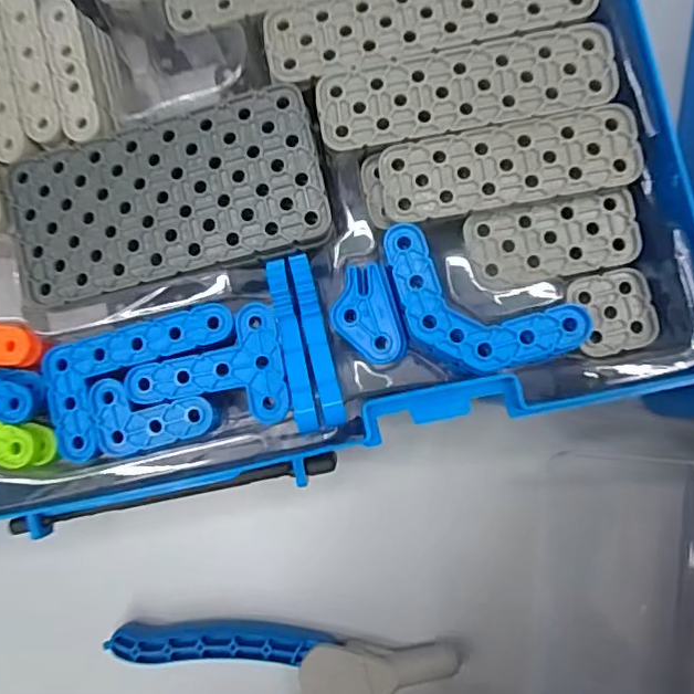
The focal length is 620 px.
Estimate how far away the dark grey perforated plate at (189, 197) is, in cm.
19.8
